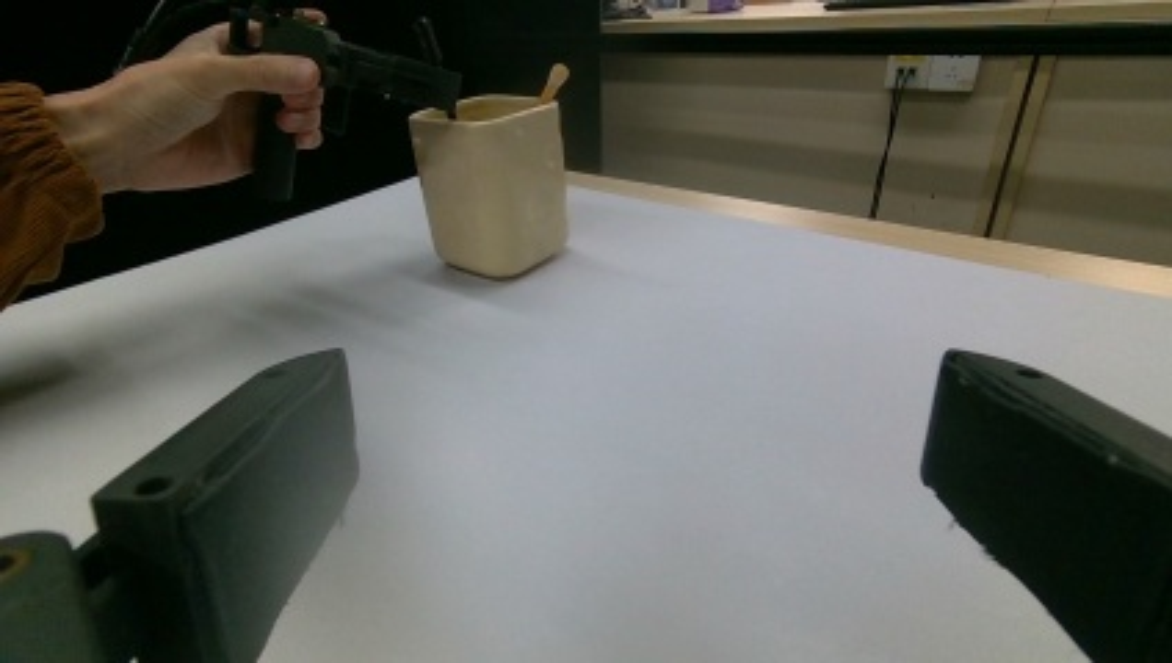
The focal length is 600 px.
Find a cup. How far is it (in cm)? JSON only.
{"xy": [490, 158], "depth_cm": 37.9}
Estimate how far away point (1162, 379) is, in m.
0.28
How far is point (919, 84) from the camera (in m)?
1.27
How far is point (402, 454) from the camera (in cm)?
27.5
